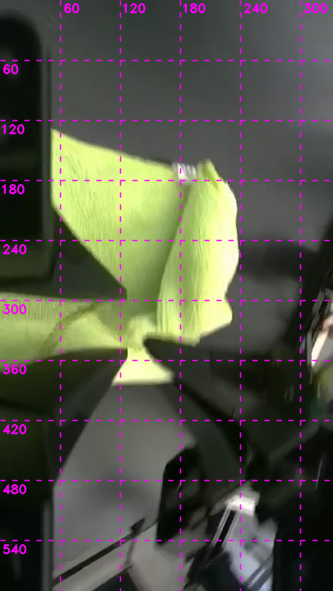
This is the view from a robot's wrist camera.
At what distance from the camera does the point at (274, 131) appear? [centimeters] 27.9
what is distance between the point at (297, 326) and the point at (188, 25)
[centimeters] 40.4
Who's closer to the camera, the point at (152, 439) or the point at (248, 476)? point at (248, 476)
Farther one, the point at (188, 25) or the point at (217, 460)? point at (188, 25)
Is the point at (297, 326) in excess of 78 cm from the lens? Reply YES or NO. NO.
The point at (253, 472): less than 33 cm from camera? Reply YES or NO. YES.
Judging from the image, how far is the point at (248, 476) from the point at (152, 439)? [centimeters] 20.3
